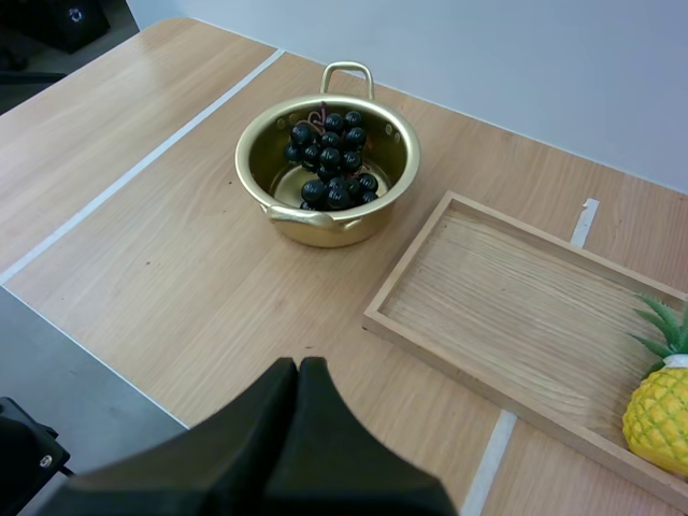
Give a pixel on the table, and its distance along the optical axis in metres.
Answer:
[162,216], 0.426 metres

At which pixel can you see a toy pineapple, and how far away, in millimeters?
(661, 413), 258 millimeters

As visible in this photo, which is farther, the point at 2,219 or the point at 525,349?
the point at 2,219

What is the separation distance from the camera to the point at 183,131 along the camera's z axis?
0.500 meters

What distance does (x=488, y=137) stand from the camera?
48.6 centimetres

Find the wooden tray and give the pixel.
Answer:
(370, 312)

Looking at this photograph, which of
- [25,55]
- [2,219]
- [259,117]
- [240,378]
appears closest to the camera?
[240,378]

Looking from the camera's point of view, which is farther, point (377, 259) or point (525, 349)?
point (377, 259)

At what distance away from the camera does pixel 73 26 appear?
1.800m

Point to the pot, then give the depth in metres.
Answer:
(334,226), 0.335 metres

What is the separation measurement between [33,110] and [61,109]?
35 millimetres

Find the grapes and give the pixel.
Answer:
(330, 156)

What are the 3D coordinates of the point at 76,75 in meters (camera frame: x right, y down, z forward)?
(-0.372, -0.257, 0.569)

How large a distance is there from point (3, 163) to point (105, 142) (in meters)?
0.112

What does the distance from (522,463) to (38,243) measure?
476 mm

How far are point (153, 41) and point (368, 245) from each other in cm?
48.6

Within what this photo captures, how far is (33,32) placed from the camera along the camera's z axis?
1881mm

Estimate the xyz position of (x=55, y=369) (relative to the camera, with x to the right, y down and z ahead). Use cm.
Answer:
(-79.1, 29.1, 111.9)

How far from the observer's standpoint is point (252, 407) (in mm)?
82

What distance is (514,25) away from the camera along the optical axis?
0.407 m

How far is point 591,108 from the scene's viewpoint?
42.5cm

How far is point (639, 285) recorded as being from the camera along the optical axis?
0.352m
